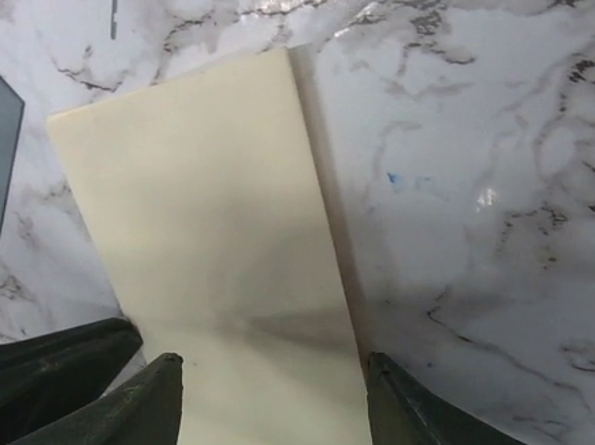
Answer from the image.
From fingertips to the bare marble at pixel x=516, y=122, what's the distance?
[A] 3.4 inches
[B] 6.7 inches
A
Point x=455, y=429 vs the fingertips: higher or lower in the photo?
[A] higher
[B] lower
B
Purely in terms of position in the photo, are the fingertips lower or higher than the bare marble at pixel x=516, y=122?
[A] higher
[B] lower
B
